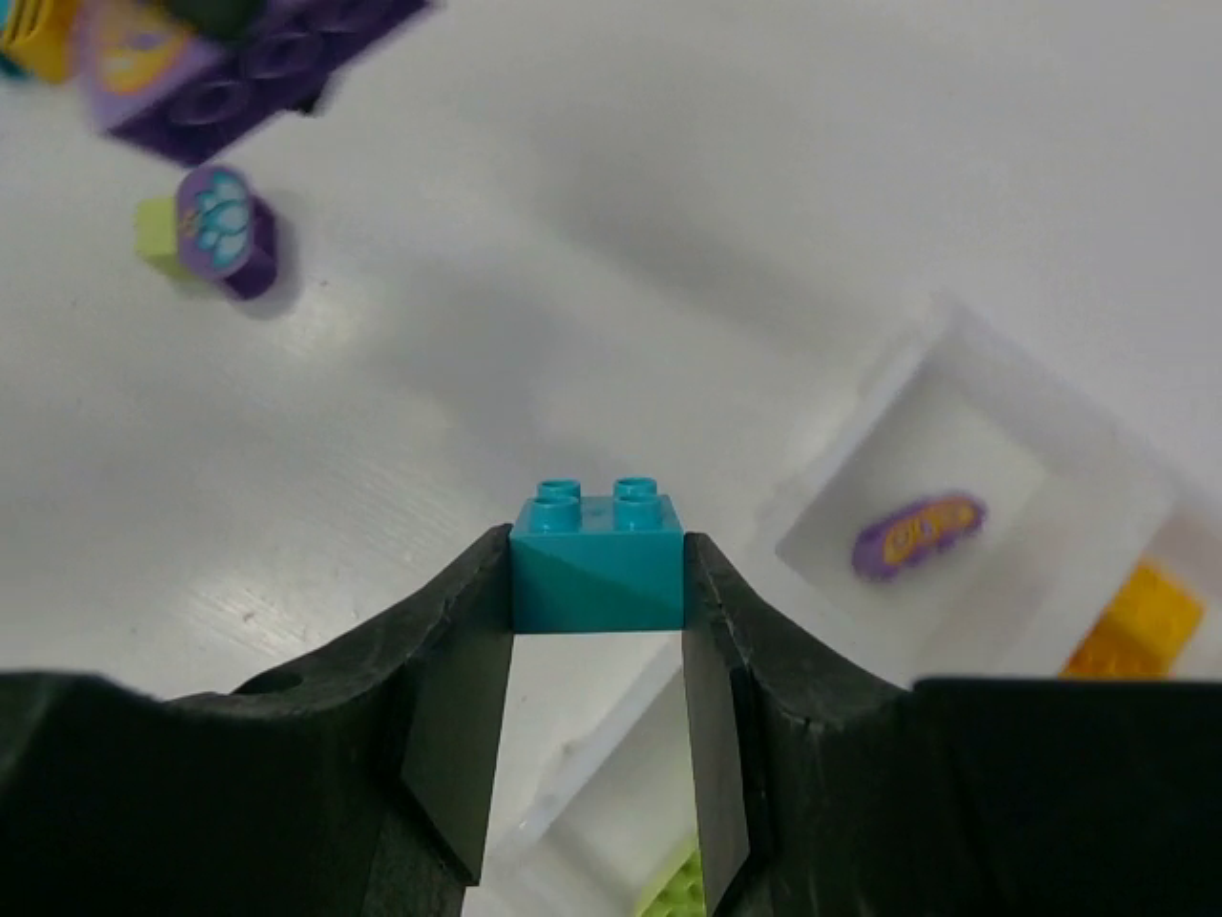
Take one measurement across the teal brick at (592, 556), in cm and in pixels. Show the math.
Real size: about 3.0 cm
Edge pixels: (510, 558), (682, 554)
Size in pixels = sqrt((682 - 510)^2 + (558 - 554)^2) = 172 px
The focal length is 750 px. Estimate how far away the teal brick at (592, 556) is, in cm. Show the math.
Distance from the camera = focal length * real size / size in pixels = 750 * 3.0 / 172 = 13.1 cm
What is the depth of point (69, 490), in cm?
38.3
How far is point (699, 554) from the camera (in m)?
0.126
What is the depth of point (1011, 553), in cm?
37.7
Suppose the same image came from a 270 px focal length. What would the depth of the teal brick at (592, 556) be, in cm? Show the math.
Distance from the camera = focal length * real size / size in pixels = 270 * 3.0 / 172 = 4.7 cm
